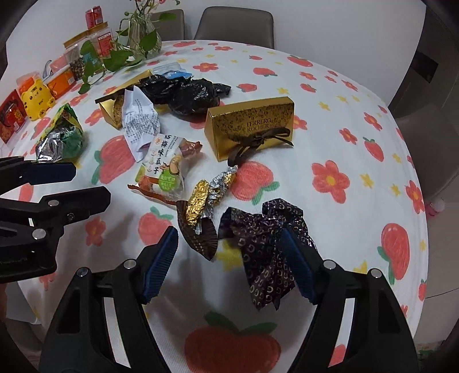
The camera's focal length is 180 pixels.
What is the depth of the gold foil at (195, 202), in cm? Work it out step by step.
Actual size ~ 3.8 cm
Edge pixels: (188, 224), (204, 179)
Size in pixels = sqrt((204 - 188)**2 + (224 - 179)**2) = 48 px
Depth = focal length * actual size / size in pixels = 180 * 3.8 / 48 = 14.2 cm
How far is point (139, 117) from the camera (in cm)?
17.9
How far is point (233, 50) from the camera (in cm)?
39.2
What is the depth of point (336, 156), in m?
0.201
